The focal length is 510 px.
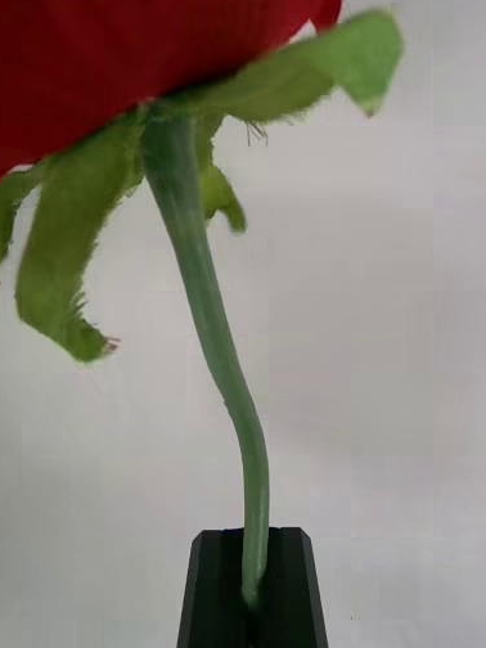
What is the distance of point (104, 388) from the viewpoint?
0.655 feet

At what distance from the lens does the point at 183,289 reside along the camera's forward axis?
195mm

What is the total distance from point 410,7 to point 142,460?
0.20m

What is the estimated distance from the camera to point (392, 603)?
196mm

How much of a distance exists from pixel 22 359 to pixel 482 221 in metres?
0.18

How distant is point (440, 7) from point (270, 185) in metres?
0.09

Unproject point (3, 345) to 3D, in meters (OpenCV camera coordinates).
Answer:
(-0.096, 0.008, 0.202)

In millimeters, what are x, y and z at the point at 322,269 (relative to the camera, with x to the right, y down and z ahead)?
(30, -21, 190)

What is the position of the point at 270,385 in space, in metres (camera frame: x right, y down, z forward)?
(0.010, 0.023, 0.194)

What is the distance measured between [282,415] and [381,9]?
0.15m

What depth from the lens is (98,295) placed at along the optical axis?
197 millimetres

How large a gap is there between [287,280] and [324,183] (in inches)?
1.55

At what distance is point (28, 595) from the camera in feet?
0.68

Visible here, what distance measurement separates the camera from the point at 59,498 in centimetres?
20.4

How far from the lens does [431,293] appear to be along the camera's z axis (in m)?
0.19

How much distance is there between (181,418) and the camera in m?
0.20

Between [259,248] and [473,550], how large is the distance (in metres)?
0.14

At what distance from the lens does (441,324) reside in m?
0.19
